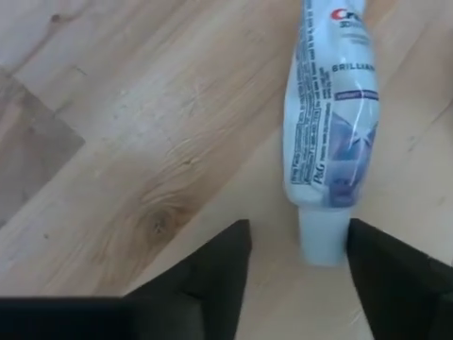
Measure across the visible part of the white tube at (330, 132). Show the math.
Physical span ≈ 2.9 cm
Opposite edges: (283, 132), (375, 132)
Span in the image = 375 − 283 = 92 px
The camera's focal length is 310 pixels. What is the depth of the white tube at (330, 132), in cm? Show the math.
Distance = focal length × physical span ÷ span in the image = 310 × 2.9 ÷ 92 = 9.8 cm
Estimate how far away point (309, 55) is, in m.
0.095
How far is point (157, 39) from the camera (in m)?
0.103
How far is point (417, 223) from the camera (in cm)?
11.7
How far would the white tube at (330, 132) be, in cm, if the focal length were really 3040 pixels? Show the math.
Distance = focal length × physical span ÷ span in the image = 3040 × 2.9 ÷ 92 = 95.8 cm
